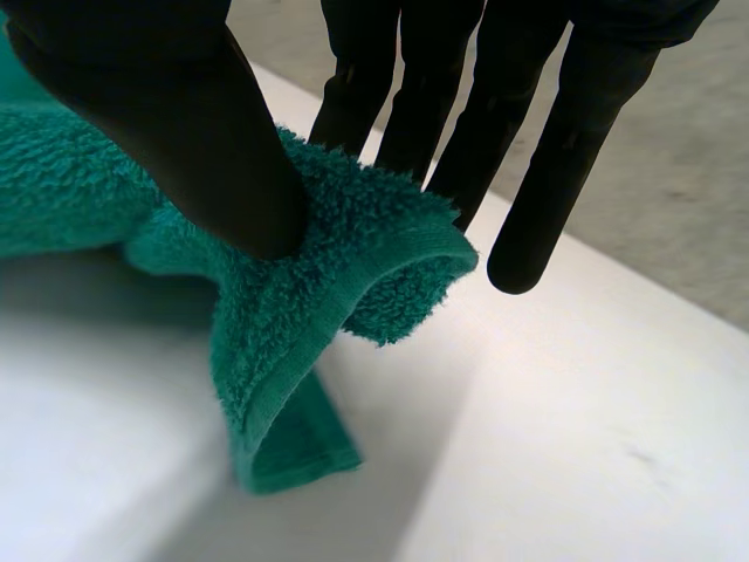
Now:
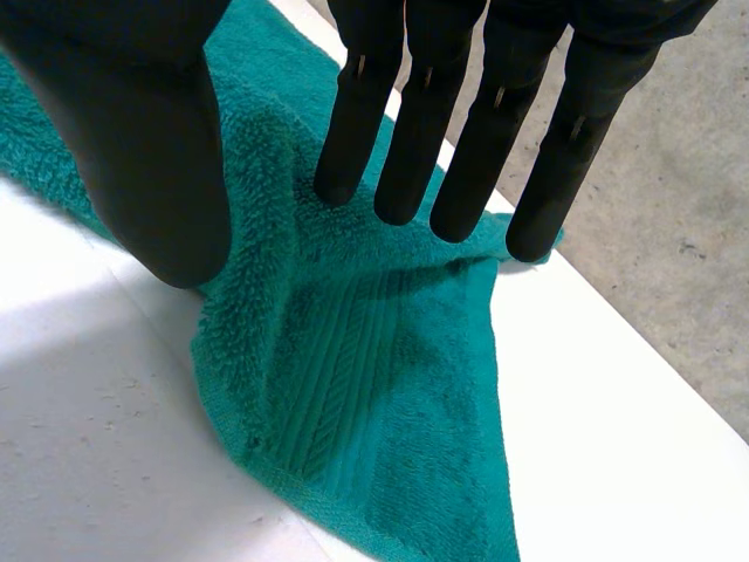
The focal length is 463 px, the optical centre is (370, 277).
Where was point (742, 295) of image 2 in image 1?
[738, 224]
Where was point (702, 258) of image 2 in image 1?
[692, 201]
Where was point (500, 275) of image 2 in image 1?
hidden
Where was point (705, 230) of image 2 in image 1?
[686, 176]
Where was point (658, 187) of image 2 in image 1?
[632, 150]
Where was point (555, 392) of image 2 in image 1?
[582, 389]
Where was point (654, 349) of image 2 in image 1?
[673, 292]
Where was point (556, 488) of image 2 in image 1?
[599, 477]
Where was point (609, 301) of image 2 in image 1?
[619, 261]
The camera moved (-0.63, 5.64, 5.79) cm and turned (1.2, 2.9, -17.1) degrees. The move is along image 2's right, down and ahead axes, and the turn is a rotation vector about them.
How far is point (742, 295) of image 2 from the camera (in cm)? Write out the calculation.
Same point in image 1: (738, 224)
Lens distortion: small
With the camera's turn undone = (738, 224) rotated by (-1.2, -2.9, 17.1) degrees = (699, 338)
Disparity in x = 699 - 742 = -43 px
Pixels from centre = 699 - 370 = 329 px
Depth = (focal length * move right - pixels from centre * move ahead) / disparity = (463 * (-0.63) - 329 * 5.79) / (-43) = (-291.69 - 1904.91) / (-43) = -2196.6 / (-43) = 51.1 cm
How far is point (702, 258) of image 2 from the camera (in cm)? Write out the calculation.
Same point in image 1: (692, 201)
Lens distortion: small
With the camera's turn undone = (692, 201) rotated by (-1.2, -2.9, 17.1) degrees = (665, 304)
Disparity in y = 304 - 258 = 46 px
Pixels from centre = 304 - 277 = 27 px
Depth = (focal length * move down - pixels from centre * move ahead) / disparity = (463 * 5.64 - 27 * 5.79) / 46 = (2611.32 - 156.33) / 46 = 2454.99 / 46 = 53.4 cm
